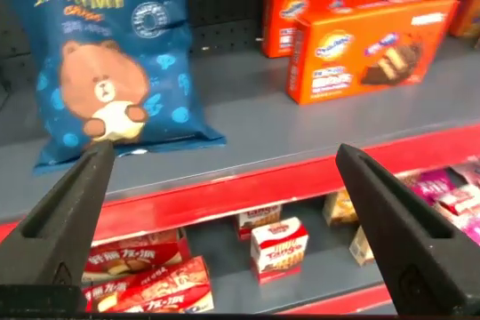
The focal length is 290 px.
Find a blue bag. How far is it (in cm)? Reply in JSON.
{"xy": [116, 76], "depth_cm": 25.3}
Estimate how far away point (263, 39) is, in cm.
44.6
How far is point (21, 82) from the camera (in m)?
0.429
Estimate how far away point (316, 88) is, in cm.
33.5
